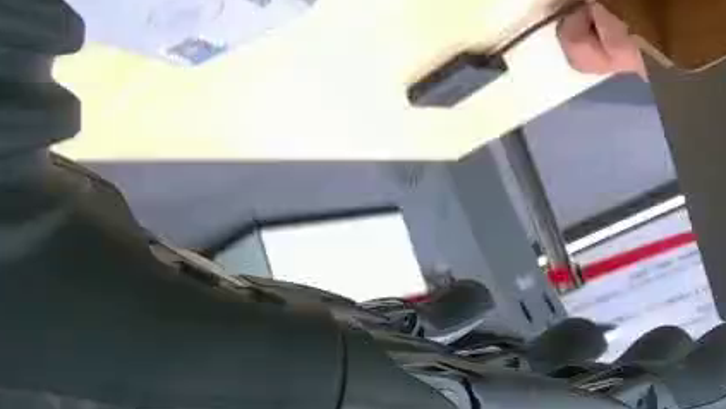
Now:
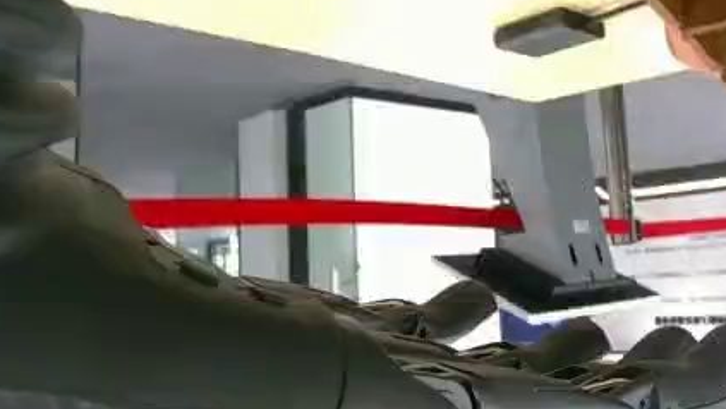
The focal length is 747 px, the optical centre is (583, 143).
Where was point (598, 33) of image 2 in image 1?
[501, 68]
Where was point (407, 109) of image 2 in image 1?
[320, 228]
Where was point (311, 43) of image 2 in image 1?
[236, 147]
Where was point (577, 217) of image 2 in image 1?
[519, 274]
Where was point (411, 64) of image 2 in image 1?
[333, 147]
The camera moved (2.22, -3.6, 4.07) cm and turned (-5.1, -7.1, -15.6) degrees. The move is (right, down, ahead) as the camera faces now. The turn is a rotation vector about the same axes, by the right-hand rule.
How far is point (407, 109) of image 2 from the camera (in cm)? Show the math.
In image 1: (320, 228)
Lens distortion: small
Without the rotation = (320, 228) rotated by (5.1, 7.1, 15.6) degrees = (416, 101)
Disparity in x = 416 - 407 = 9 px, too small to triangulate
Depth by eye ≈ 366.9 cm
